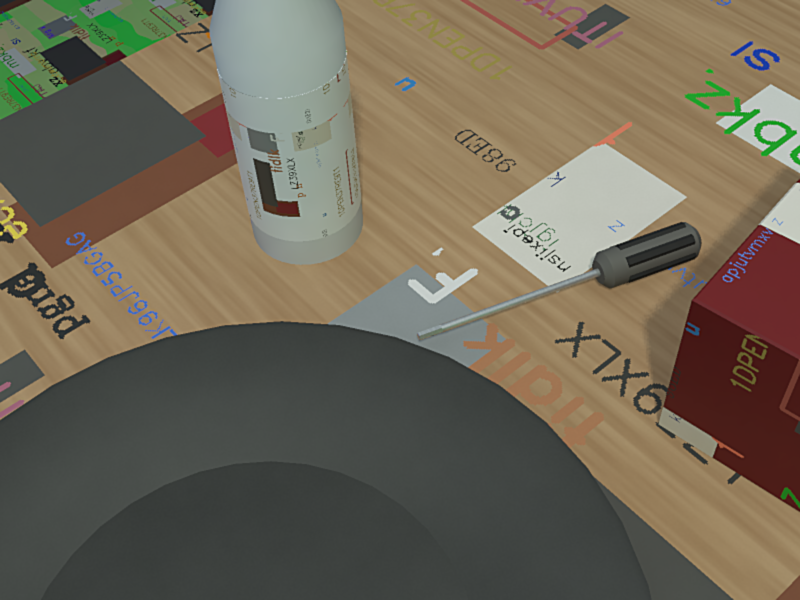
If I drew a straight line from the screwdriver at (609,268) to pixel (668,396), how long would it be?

~69 mm

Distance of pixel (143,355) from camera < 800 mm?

yes

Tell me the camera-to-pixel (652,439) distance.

~390 mm

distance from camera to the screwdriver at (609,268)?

~426 mm

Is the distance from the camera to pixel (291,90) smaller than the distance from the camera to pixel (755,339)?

no

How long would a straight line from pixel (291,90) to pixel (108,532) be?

~173 mm

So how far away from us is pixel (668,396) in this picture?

~378 mm

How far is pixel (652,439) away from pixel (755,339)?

~76 mm

